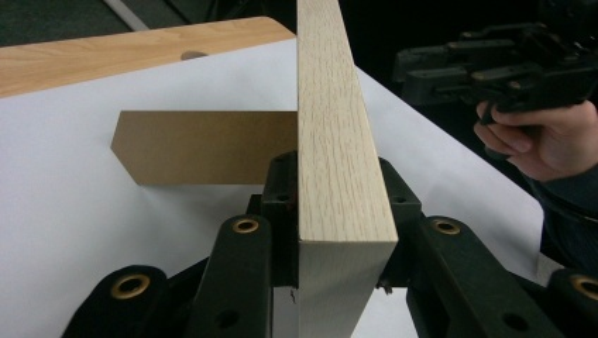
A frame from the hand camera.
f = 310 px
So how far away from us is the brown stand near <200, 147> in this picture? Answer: approx. 24.2cm
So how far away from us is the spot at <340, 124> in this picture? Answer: approx. 8.8cm
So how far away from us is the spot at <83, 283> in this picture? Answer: approx. 19.9cm
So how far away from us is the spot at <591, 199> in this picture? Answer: approx. 26.6cm
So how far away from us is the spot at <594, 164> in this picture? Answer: approx. 24.8cm
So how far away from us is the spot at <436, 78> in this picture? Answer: approx. 21.1cm
